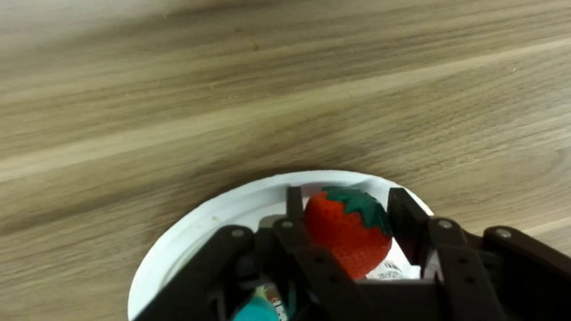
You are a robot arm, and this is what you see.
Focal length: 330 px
From where the picture was taken, the white plate at (154,263) is about 18.5 centimetres away.
The depth of the strawberry toy at (345,241) is 14.7 centimetres.
Relative to the camera, pixel (105,113) sits at a depth of 15.5 centimetres.
Of pixel (76,281) and pixel (425,273), the one with the larger depth is pixel (76,281).
Between pixel (188,22) and pixel (327,111), the one that lies farther from the camera is pixel (327,111).
The camera sees pixel (539,39) at a depth of 18.5 centimetres.
The distance from the camera to pixel (90,31) is 13.7 centimetres.
